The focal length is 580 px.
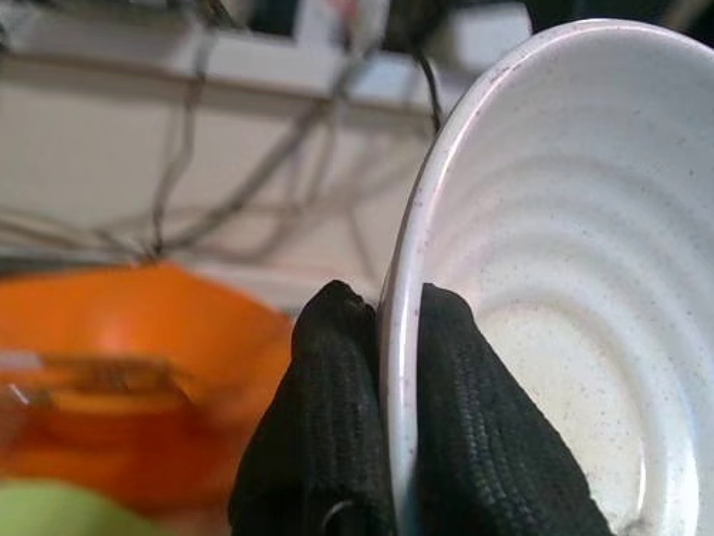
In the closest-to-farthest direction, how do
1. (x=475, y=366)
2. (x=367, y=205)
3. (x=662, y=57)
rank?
(x=475, y=366), (x=662, y=57), (x=367, y=205)

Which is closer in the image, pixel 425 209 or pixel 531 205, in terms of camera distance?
pixel 425 209

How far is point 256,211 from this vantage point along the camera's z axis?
0.54 meters

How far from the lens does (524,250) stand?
149 millimetres

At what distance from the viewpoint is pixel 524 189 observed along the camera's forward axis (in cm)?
14.2

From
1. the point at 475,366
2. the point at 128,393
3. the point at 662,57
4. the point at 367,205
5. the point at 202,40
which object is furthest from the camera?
the point at 367,205

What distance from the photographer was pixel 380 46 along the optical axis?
0.50 meters

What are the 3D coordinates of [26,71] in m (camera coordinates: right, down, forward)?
(-0.286, -0.170, 0.485)

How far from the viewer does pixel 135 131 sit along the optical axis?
50.7cm

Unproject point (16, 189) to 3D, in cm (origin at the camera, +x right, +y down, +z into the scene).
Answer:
(-31.7, -7.3, 51.9)

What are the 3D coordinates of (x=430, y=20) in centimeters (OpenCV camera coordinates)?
(6.4, -21.7, 50.7)

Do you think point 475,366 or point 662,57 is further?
point 662,57

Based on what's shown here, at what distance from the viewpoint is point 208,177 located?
0.53 m

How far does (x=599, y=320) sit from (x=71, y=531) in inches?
8.87

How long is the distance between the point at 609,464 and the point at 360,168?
0.42 meters

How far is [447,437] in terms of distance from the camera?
0.201 ft

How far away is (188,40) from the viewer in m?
0.47

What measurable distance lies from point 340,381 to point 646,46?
0.341 feet

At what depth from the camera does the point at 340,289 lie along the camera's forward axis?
8.7cm

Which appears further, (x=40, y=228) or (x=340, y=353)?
(x=40, y=228)

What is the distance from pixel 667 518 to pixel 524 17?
0.42 meters

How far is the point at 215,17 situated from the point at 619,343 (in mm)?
436
